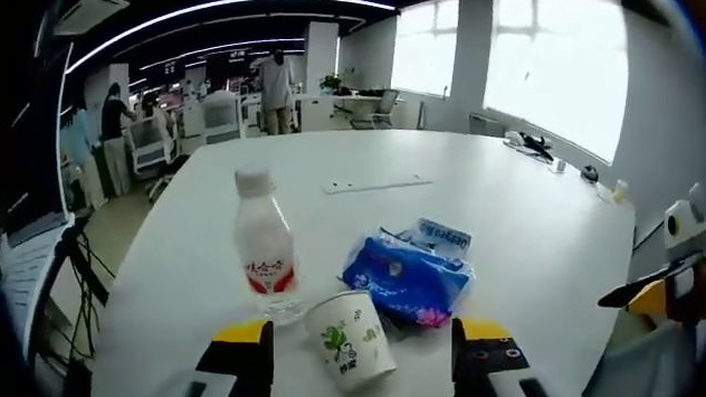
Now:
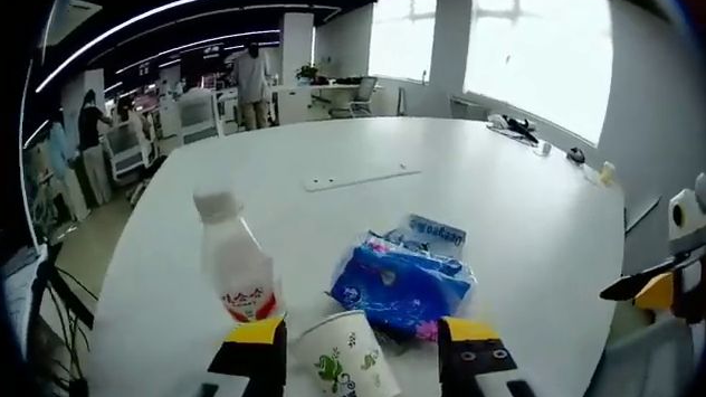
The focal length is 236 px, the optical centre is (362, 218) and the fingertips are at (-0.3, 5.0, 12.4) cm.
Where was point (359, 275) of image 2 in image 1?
[369, 264]
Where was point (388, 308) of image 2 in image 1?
[393, 294]
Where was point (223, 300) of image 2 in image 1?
[247, 269]
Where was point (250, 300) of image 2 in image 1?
[271, 270]
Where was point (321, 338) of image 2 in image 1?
[329, 312]
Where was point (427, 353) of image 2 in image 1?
[427, 341]
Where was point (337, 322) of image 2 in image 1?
[345, 299]
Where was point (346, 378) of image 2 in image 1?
[349, 347]
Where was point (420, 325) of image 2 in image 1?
[421, 312]
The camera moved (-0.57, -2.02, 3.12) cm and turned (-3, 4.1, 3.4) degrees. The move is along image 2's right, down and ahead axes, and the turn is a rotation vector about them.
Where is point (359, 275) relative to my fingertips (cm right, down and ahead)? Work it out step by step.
Same point in image 1: (369, 264)
Lens distortion: small
With the camera's turn undone = (369, 264) rotated by (3, -4.1, -3.4) degrees = (354, 251)
Shift in y = 251 - 275 = -24 px
Pixels from centre = 251 - 218 = 33 px
Depth = (focal length × move down - pixels from centre × move ahead) / shift = (236 × (-2.02) - 33 × 3.12) / (-24) = (-476.72 - 102.96) / (-24) = -579.68 / (-24) = 24.2 cm
Right of the camera ≈ -0.4 cm
Down from the camera ≈ 6.0 cm
Offset = (right, down, depth) - fingertips = (-0.4, 6.0, 24.2) - (-0.3, 5.0, 12.4) = (-0.1, 1.0, 11.8) cm
Would the fingertips close on that exact spot? no
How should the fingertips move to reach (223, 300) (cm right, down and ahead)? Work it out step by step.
Same point in image 1: (247, 269)
Lens distortion: too large to triangulate
Depth ≈ 14.6 cm
Right of the camera ≈ -10.3 cm
Down from the camera ≈ 6.1 cm
Offset = (right, down, depth) - fingertips = (-10.3, 6.1, 14.6) - (-0.3, 5.0, 12.4) = (-10.0, 1.1, 2.2) cm
Would the fingertips close on that exact spot? no
